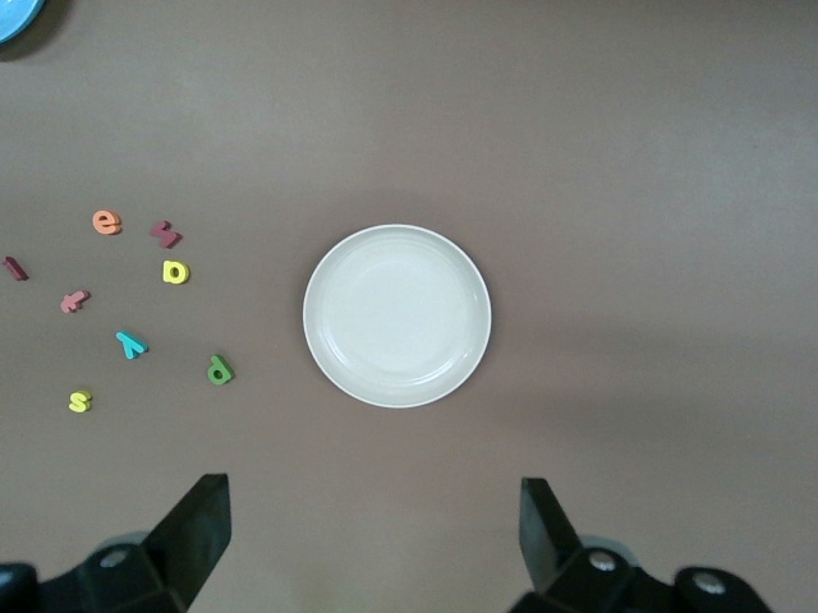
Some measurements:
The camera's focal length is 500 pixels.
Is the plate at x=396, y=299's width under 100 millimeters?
nope
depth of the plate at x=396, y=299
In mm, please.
538 millimeters
